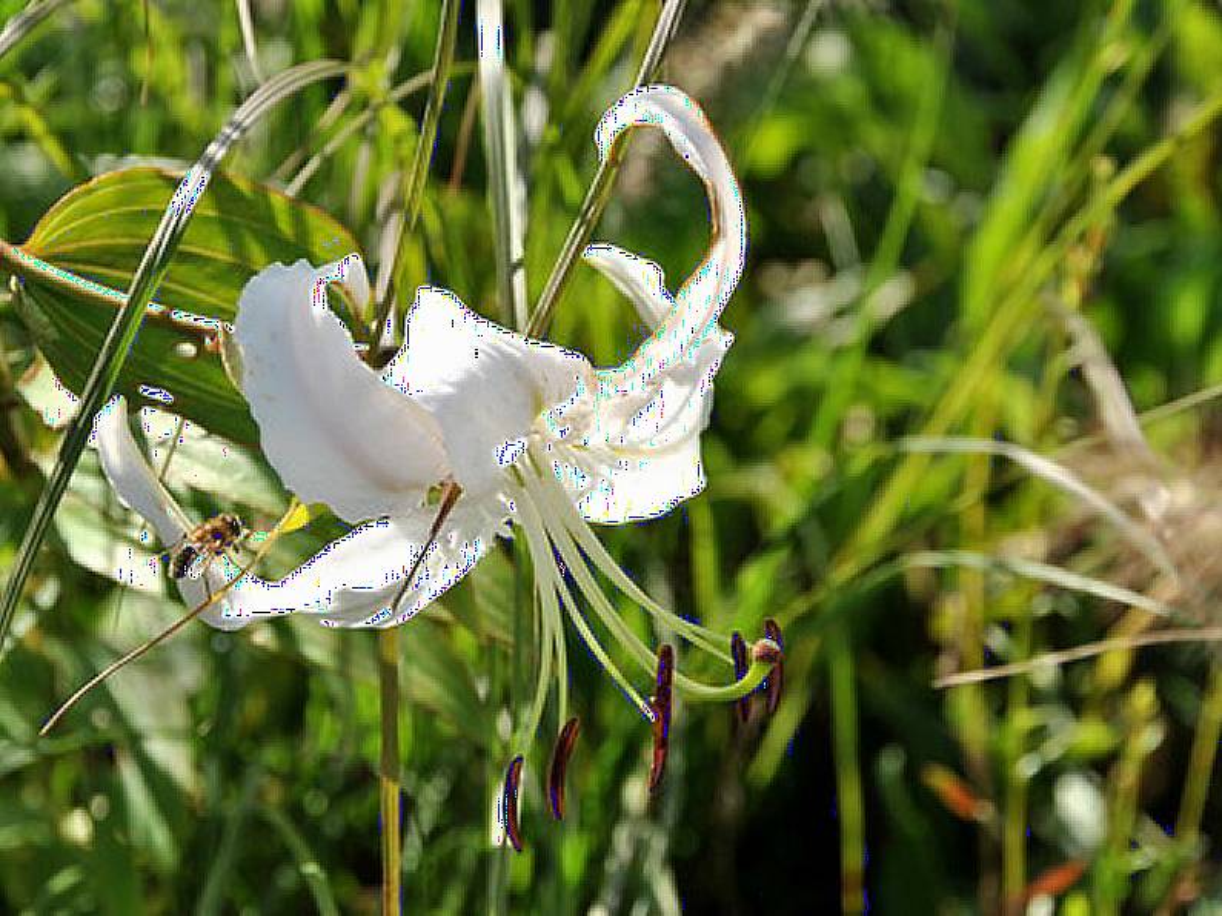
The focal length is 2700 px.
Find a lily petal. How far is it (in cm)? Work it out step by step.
Pixel: (328, 572)
Edge pixels: (112, 486), (451, 584)
Size in pixels = sqrt((451 - 112)^2 + (584 - 486)^2) = 353 px
Physical size ≈ 5.7 cm
Depth = focal length * physical size / size in pixels = 2700 * 5.7 / 353 = 43.6 cm
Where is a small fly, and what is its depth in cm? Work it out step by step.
Pixel: (205, 544)
Edge pixels: (169, 570), (240, 520)
Size in pixels = sqrt((240 - 169)^2 + (570 - 520)^2) = 87 px
Physical size ≈ 1.4 cm
Depth = focal length * physical size / size in pixels = 2700 * 1.4 / 87 = 43.4 cm
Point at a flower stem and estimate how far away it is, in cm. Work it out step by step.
Pixel: (391, 772)
Edge pixels: (388, 627), (394, 913)
Size in pixels = sqrt((394 - 388)^2 + (913 - 627)^2) = 286 px
Physical size ≈ 5.0 cm
Depth = focal length * physical size / size in pixels = 2700 * 5.0 / 286 = 47.2 cm
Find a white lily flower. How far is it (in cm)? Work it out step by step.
Pixel: (481, 432)
Edge pixels: (163, 538), (726, 345)
Size in pixels = sqrt((726 - 163)^2 + (538 - 345)^2) = 595 px
Physical size ≈ 9.4 cm
Depth = focal length * physical size / size in pixels = 2700 * 9.4 / 595 = 42.7 cm
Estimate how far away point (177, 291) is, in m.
0.482
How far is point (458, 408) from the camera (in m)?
0.403
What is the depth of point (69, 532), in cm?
53.2
